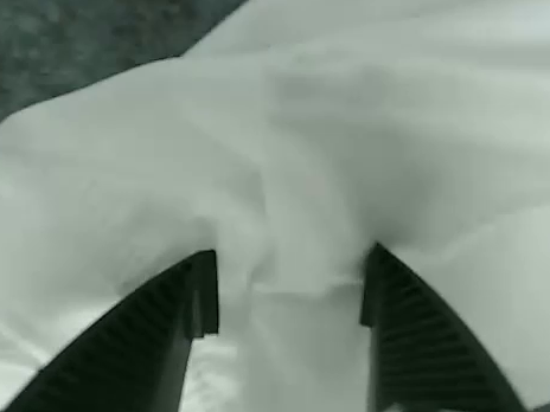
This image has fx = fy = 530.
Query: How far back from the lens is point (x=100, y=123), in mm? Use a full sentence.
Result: Measured from the camera, point (x=100, y=123) is 133 mm away.
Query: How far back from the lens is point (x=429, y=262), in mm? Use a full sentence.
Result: Measured from the camera, point (x=429, y=262) is 160 mm away.
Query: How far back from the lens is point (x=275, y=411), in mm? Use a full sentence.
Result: Measured from the camera, point (x=275, y=411) is 174 mm away.
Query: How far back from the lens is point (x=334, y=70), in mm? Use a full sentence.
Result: Measured from the camera, point (x=334, y=70) is 132 mm away.
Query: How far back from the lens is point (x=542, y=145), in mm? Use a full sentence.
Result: Measured from the camera, point (x=542, y=145) is 146 mm away.
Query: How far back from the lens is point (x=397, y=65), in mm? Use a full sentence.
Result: Measured from the camera, point (x=397, y=65) is 133 mm away.
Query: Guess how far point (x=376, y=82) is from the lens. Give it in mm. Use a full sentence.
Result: The depth of point (x=376, y=82) is 135 mm.
